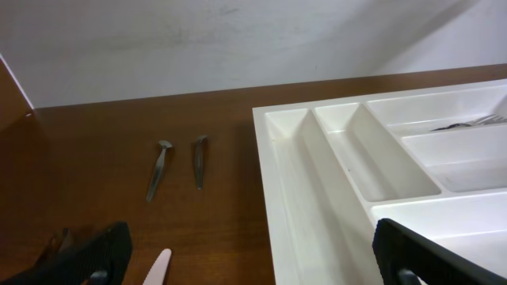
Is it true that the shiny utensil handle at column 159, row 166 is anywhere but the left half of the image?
no
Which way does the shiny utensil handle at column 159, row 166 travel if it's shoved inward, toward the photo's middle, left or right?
right
